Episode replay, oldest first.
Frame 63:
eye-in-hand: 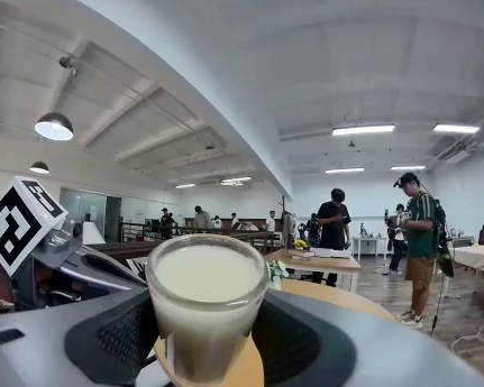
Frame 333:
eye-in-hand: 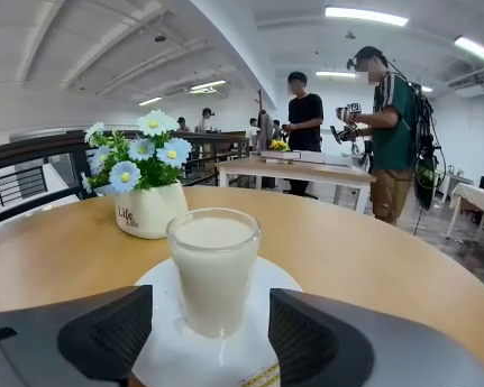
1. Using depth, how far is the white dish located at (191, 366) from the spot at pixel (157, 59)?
5.35 metres
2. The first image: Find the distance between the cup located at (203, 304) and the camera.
0.05 metres
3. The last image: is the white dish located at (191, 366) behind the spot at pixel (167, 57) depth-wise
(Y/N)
N
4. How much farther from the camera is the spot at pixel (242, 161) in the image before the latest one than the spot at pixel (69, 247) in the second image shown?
5.68 metres
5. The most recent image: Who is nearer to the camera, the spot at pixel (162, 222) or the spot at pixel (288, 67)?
the spot at pixel (162, 222)
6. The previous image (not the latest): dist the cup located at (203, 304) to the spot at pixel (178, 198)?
6.68 metres
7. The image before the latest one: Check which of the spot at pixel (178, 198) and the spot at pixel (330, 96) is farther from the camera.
the spot at pixel (178, 198)
